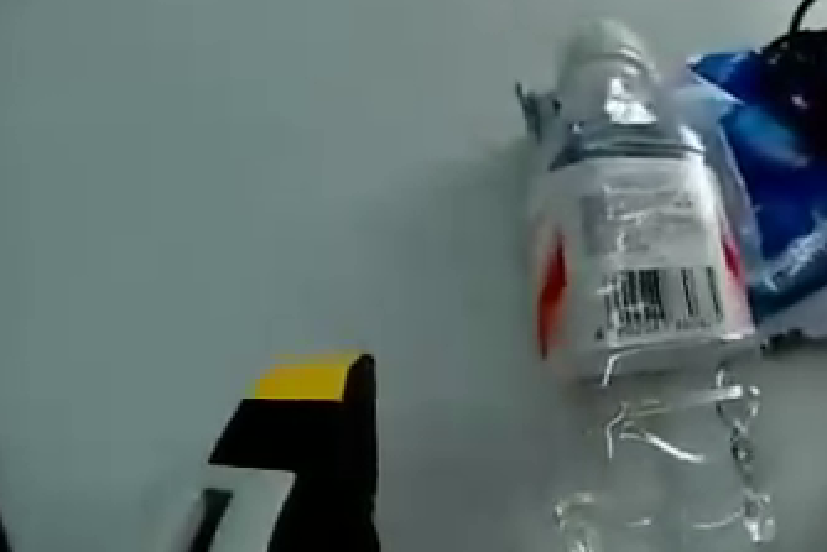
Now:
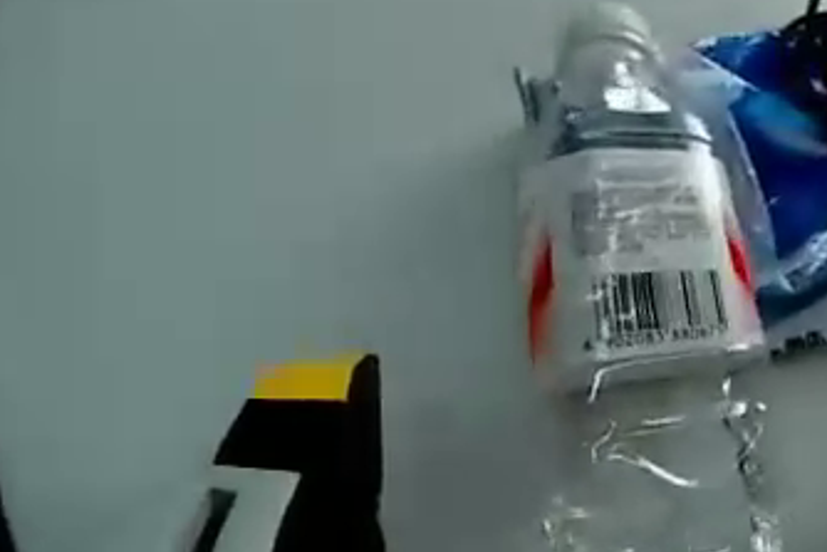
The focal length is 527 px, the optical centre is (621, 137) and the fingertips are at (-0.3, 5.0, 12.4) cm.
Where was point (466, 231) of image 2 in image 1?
[469, 236]
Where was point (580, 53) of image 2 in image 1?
[582, 69]
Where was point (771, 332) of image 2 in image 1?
[760, 327]
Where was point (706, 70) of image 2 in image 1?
[697, 86]
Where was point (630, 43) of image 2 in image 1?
[627, 59]
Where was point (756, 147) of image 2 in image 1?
[743, 157]
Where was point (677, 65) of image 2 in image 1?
[671, 82]
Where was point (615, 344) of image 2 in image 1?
[625, 332]
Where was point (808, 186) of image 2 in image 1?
[790, 194]
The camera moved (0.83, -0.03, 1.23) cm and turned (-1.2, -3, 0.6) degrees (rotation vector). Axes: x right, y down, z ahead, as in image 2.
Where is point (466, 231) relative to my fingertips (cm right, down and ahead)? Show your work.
In image 1: (469, 236)
Lens distortion: small
Without the rotation = (469, 236) rotated by (1.2, 3, -0.6) degrees = (500, 225)
Shift in x = 500 - 466 = 34 px
Pixels from centre = 500 - 621 = -121 px
Depth = (focal length * move right - pixels from centre * move ahead) / shift = (527 * 0.83 - (-121) * 1.23) / 34 = (437.41 - (-148.83)) / 34 = 586.24 / 34 = 17.2 cm
Right of the camera: about -5.3 cm
Down from the camera: about 3.2 cm
Offset = (right, down, depth) - fingertips = (-5.3, 3.2, 17.2) - (-0.3, 5.0, 12.4) = (-5.0, -1.8, 4.8) cm
Would the fingertips close on that exact spot? no
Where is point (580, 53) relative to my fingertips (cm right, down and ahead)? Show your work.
In image 1: (582, 69)
Lens distortion: small
Without the rotation = (582, 69) rotated by (1.2, 3, -0.6) degrees = (609, 58)
Shift in x = 609 - 580 = 29 px
Pixels from centre = 609 - 621 = -12 px
Depth = (focal length * move right - pixels from centre * move ahead) / shift = (527 * 0.83 - (-12) * 1.23) / 29 = (437.41 - (-14.76)) / 29 = 452.17 / 29 = 15.6 cm
Right of the camera = (x - centre x) * depth / focal length = (580 - 621) * 15.6 / 527 = -1.2 cm
Down from the camera = (y - centre y) * depth / focal length = (53 - 137) * 15.6 / 527 = -2.5 cm
Offset = (right, down, depth) - fingertips = (-1.2, -2.5, 15.6) - (-0.3, 5.0, 12.4) = (-0.9, -7.5, 3.2) cm
Would the fingertips close on that exact spot? no
